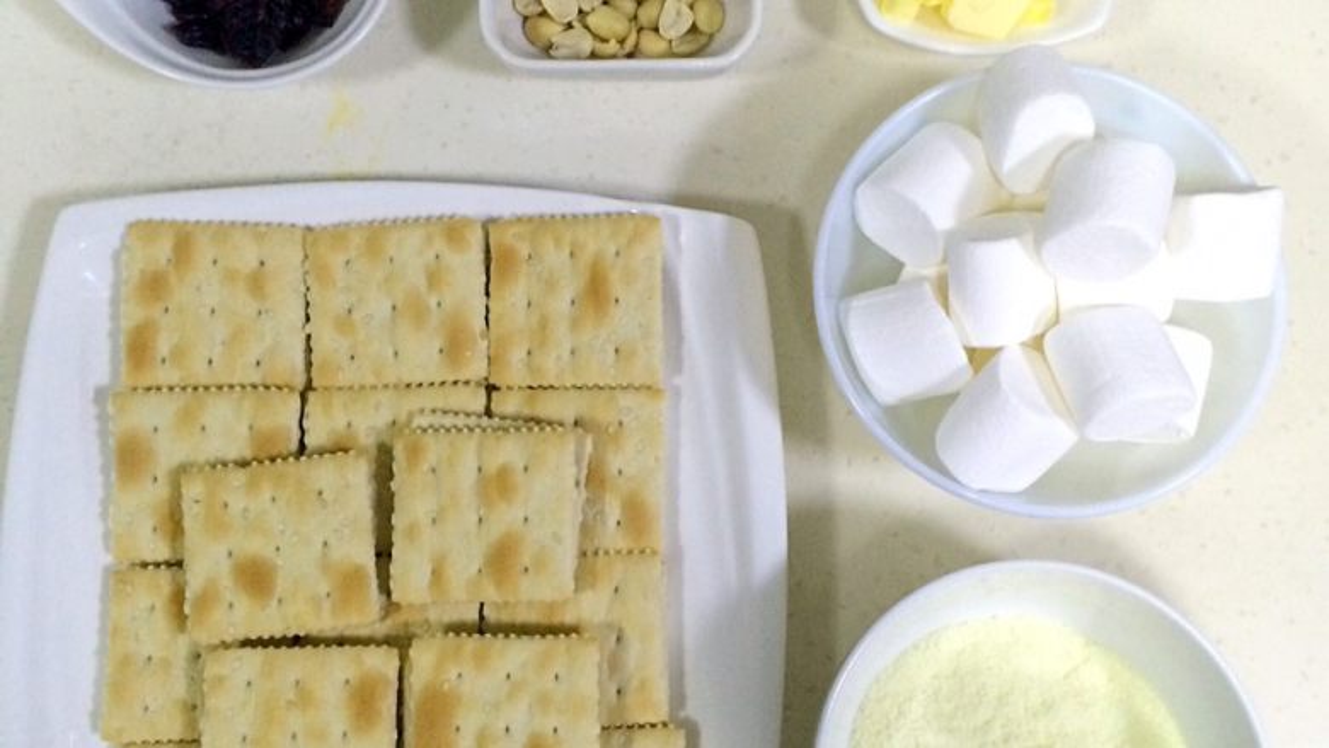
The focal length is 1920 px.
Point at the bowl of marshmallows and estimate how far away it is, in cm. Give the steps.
Pixel: (1050, 288)
Edge pixels: (832, 196), (1268, 380)
Size in pixels = √((1268 − 832)² + (380 − 196)²) = 473 px
True size ≈ 12.1 cm
Distance = focal length × true size ÷ size in pixels = 1920 × 12.1 ÷ 473 = 49.1 cm
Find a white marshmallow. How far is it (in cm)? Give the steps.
Pixel: (1118, 372)
Edge pixels: (1058, 324), (1176, 420)
Size in pixels = √((1176 − 1058)² + (420 − 324)²) = 152 px
True size ≈ 3.8 cm
Distance = focal length × true size ÷ size in pixels = 1920 × 3.8 ÷ 152 = 48.0 cm
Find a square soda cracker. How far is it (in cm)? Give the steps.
Pixel: (280, 547)
Edge pixels: (186, 585), (372, 510)
Size in pixels = √((372 − 186)² + (585 − 510)²) = 201 px
True size ≈ 5.4 cm
Distance = focal length × true size ÷ size in pixels = 1920 × 5.4 ÷ 201 = 51.6 cm
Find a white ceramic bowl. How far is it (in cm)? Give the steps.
Pixel: (1086, 460)
Edge pixels: (827, 208), (1256, 406)
Size in pixels = √((1256 − 827)² + (406 − 208)²) = 472 px
True size ≈ 12.4 cm
Distance = focal length × true size ÷ size in pixels = 1920 × 12.4 ÷ 472 = 50.4 cm
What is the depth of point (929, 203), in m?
0.491
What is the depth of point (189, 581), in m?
0.517
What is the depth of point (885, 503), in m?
0.540
